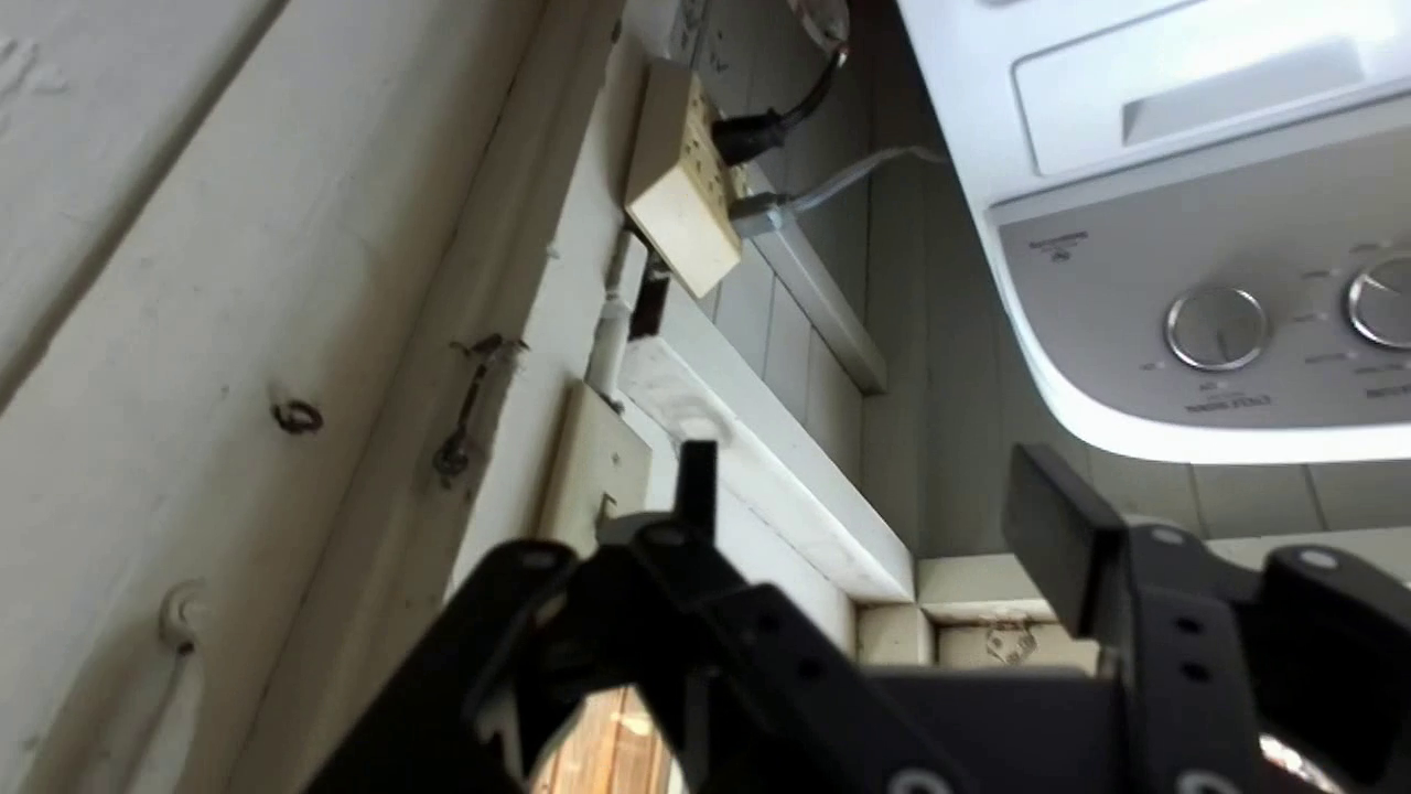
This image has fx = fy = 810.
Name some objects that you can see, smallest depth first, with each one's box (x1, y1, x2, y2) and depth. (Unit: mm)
rusty metal eye hook: [270, 399, 324, 436]; 318 mm
beige light switch: [540, 383, 651, 557]; 370 mm
beige power outlet: [626, 60, 747, 297]; 430 mm
white washing machine: [900, 0, 1411, 463]; 490 mm

